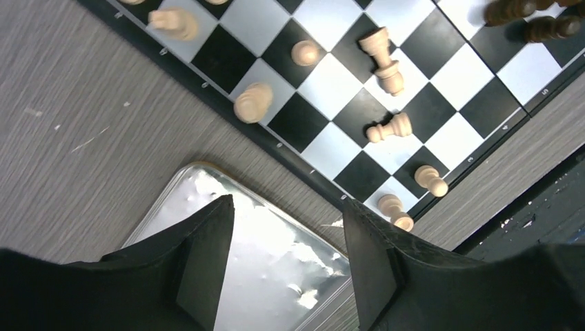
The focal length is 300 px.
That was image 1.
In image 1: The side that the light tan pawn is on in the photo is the right.
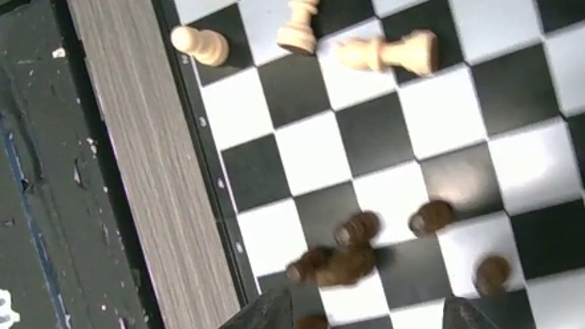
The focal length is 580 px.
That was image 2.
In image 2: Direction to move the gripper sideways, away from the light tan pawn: right.
